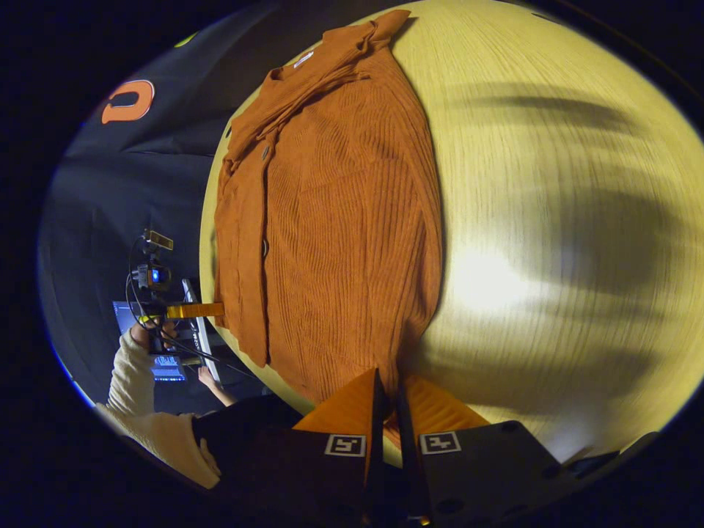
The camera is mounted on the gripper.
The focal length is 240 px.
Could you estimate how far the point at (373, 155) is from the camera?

Looking through the camera, the point at (373, 155) is about 14.0 centimetres away.

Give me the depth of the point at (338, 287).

From the viewpoint of this photo, the point at (338, 287) is 16.3 centimetres away.

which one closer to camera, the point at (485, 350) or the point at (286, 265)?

For the point at (485, 350) versus the point at (286, 265), closer to the camera is the point at (485, 350).

